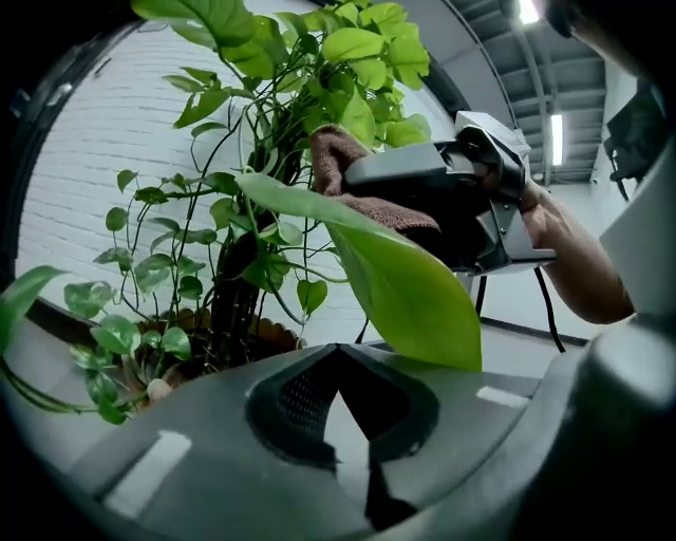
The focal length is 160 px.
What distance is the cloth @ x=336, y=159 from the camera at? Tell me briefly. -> Roughly 120 mm.
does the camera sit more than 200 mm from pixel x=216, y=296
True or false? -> true
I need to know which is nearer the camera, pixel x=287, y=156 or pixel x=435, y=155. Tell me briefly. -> It looks like pixel x=435, y=155 is nearer.
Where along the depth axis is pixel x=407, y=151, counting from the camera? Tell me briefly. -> Somewhere near 98 mm.
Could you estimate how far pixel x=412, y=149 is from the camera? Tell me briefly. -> I'd say 97 mm.
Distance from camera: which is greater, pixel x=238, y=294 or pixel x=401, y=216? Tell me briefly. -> Pixel x=238, y=294 is the farther one.
